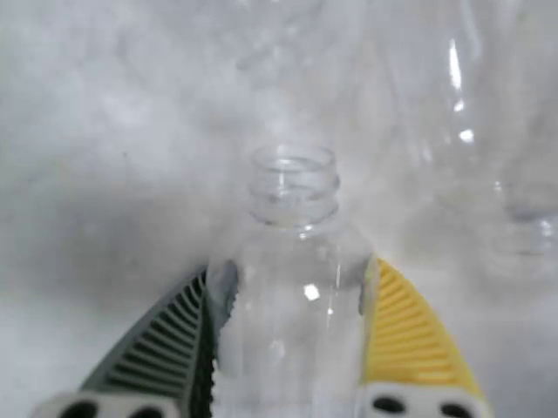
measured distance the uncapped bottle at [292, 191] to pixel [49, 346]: 0.10 m
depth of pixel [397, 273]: 0.13 m
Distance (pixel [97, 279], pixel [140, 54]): 0.07 m
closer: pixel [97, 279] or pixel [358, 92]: Pixel [358, 92]
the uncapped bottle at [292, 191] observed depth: 0.13 m
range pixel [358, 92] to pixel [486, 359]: 0.11 m
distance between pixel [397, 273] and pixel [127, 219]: 0.09 m
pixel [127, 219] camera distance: 0.12 m
